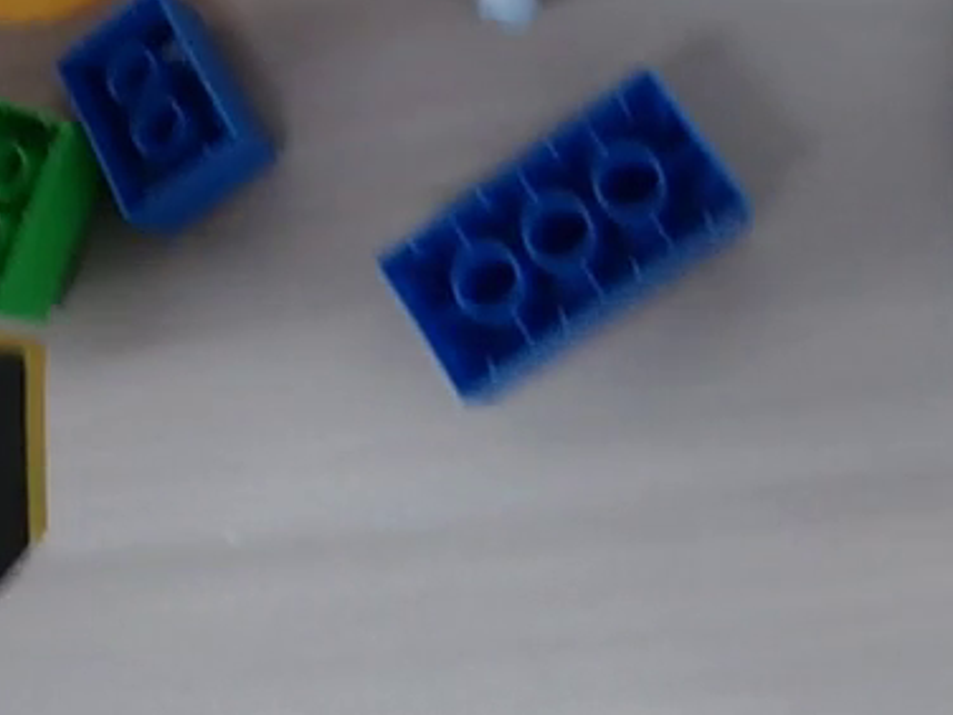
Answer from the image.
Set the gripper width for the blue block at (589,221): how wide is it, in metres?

around 0.033 m

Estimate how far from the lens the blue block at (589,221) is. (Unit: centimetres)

around 18.6 cm

